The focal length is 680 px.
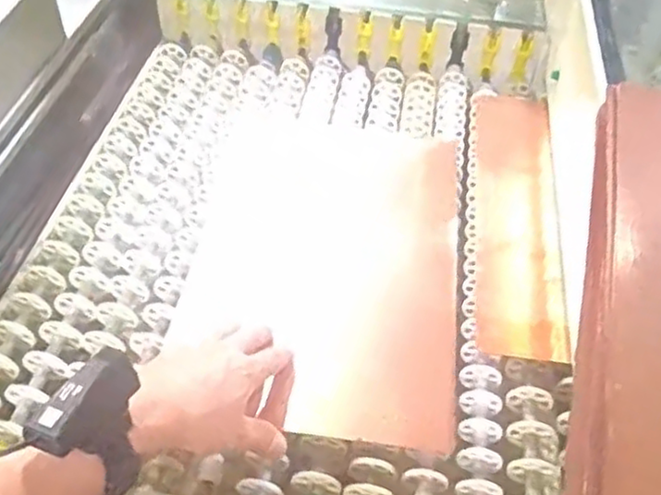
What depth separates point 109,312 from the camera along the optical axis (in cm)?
66.6

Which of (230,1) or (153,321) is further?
(230,1)

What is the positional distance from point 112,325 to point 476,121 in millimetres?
512

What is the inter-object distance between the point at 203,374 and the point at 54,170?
0.449 m

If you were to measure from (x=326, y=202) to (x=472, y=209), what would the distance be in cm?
16.6

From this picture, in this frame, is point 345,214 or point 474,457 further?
point 345,214

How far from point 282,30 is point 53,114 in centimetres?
33.4

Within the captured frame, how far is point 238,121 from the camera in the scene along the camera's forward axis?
2.825 feet

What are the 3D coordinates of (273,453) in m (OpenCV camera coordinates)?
(-0.047, 0.169, 0.555)

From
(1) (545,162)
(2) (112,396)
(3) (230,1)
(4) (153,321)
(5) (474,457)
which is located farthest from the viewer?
(3) (230,1)

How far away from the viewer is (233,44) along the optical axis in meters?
0.963

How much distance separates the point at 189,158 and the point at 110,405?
44.3cm

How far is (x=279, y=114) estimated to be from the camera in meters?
0.871

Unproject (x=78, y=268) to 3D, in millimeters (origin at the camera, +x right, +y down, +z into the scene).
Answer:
(-260, 21, 698)

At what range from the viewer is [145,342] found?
2.114 feet

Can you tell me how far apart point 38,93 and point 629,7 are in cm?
75.8

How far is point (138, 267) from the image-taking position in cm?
70.3

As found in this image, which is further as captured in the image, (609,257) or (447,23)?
(447,23)

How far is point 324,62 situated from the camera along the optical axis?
943 millimetres

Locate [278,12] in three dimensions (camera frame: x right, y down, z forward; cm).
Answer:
(-7.1, -32.3, 93.0)

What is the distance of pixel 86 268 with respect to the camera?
2.293ft

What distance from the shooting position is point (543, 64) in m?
0.916

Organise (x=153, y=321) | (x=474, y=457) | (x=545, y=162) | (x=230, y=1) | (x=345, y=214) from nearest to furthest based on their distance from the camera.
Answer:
(x=474, y=457), (x=153, y=321), (x=345, y=214), (x=545, y=162), (x=230, y=1)
